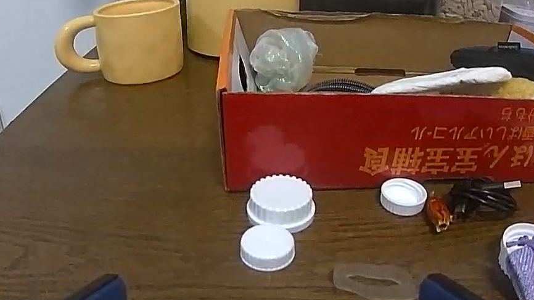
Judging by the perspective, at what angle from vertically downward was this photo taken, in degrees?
60°
